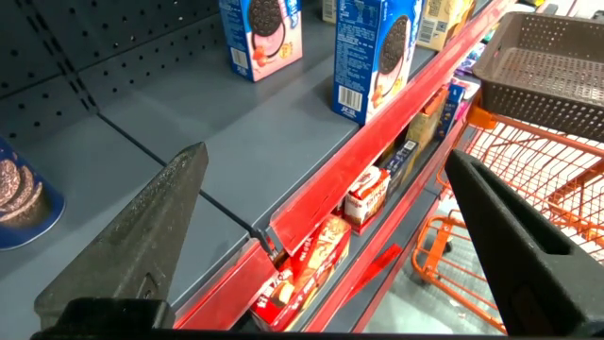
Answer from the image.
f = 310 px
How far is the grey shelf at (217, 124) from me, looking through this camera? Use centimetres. About 36.4 centimetres.
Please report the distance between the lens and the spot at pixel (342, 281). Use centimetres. About 65.0 centimetres.
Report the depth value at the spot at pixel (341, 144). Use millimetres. About 349 millimetres.
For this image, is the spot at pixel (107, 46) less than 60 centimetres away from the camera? Yep.
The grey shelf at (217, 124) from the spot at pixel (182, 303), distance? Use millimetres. About 206 millimetres.
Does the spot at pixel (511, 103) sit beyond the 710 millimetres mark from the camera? Nope.
